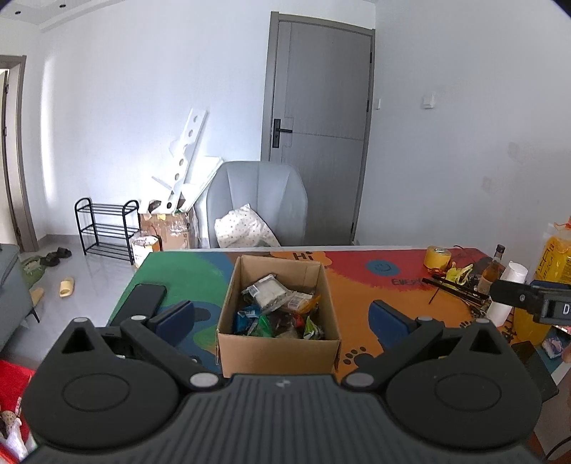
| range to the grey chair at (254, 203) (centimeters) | 128.1 |
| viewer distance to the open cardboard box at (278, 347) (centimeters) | 30.6 |
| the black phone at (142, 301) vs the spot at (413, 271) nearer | black phone at (142, 301) |
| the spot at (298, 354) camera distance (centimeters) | 31.0 |
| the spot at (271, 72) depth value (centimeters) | 176.5 |
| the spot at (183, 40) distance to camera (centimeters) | 156.4 |
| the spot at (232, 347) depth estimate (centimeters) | 30.9 |
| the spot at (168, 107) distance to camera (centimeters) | 177.8 |
